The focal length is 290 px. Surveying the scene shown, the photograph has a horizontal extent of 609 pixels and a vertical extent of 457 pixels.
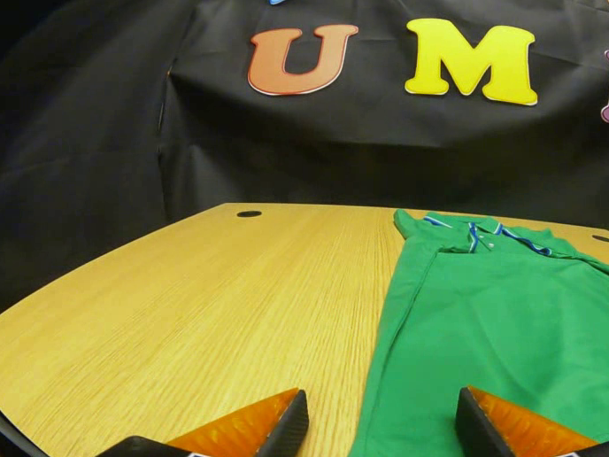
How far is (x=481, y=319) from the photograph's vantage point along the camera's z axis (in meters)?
0.191

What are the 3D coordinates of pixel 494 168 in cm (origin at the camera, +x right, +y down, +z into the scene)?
(45.1, -18.7, 57.2)

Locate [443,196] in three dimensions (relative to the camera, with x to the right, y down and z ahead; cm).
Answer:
(33.2, -9.9, 63.1)

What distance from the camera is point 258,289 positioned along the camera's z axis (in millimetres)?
279

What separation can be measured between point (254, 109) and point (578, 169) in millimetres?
897

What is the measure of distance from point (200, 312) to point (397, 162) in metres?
0.577

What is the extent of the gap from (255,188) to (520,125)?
0.718 meters

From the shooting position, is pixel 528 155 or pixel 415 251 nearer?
pixel 415 251

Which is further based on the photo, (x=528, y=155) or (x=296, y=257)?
(x=528, y=155)

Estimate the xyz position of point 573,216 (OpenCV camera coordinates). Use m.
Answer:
(0.730, -0.073, 0.526)

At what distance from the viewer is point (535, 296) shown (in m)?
0.205

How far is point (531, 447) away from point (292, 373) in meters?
0.147

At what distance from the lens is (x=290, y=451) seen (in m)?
0.091

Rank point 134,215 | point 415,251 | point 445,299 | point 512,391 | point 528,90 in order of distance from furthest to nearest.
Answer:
point 134,215 → point 528,90 → point 415,251 → point 445,299 → point 512,391

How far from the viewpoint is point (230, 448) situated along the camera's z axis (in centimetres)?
7.1

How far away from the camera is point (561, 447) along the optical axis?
3.6 cm

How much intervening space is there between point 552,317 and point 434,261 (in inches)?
6.29

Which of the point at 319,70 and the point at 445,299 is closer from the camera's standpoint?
the point at 445,299

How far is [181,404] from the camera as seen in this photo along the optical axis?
0.132m

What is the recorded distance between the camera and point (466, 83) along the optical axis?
0.531 metres

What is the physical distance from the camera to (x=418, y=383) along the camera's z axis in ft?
0.450

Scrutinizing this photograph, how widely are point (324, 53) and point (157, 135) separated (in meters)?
0.533

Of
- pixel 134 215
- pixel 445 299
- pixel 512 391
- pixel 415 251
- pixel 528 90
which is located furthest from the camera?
pixel 134 215
